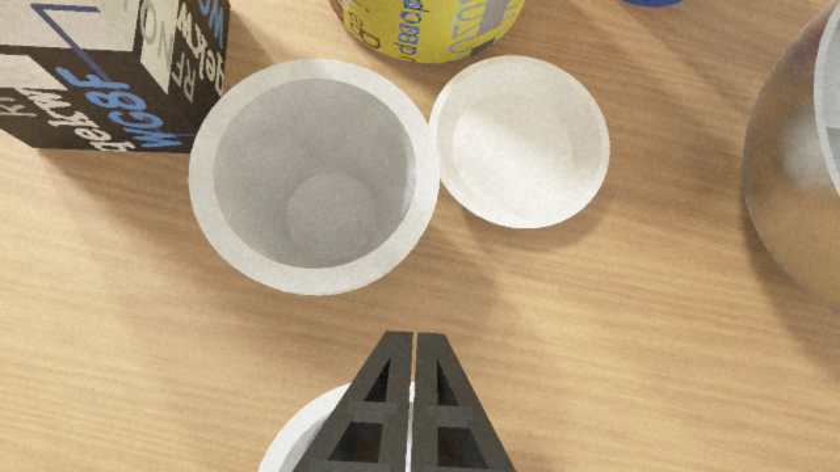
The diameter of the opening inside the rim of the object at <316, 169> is 0.04 meters.
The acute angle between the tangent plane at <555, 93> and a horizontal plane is 55°.
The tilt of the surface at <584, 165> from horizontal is 55°.
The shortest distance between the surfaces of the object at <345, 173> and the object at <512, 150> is 0.01 meters.
